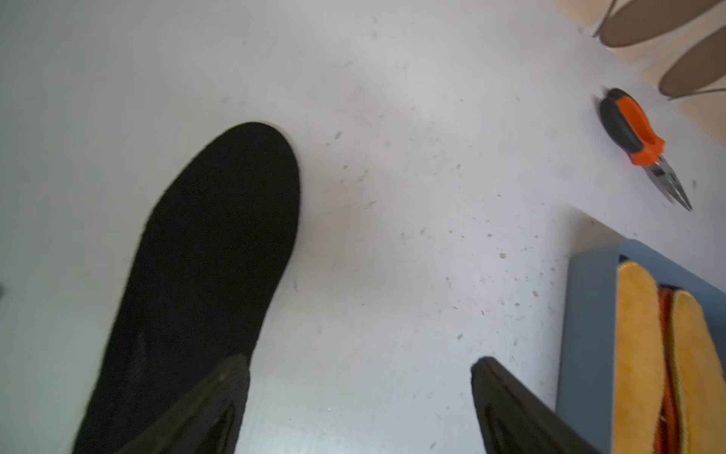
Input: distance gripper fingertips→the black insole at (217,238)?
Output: 113 millimeters
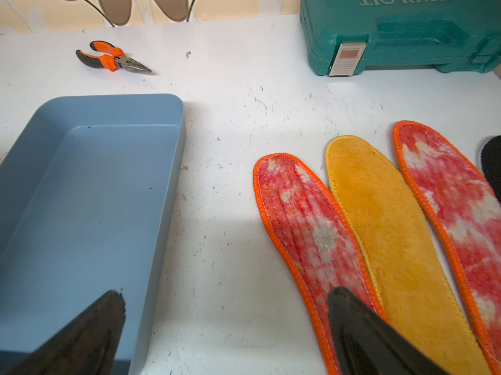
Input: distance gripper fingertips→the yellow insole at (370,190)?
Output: 200 millimeters
